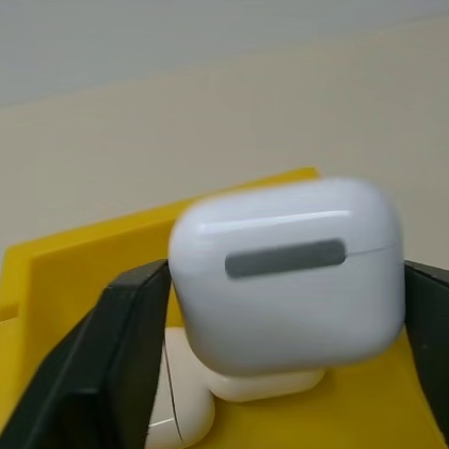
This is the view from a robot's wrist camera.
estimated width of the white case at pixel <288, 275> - 4.7 cm
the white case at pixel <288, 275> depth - 8.6 cm
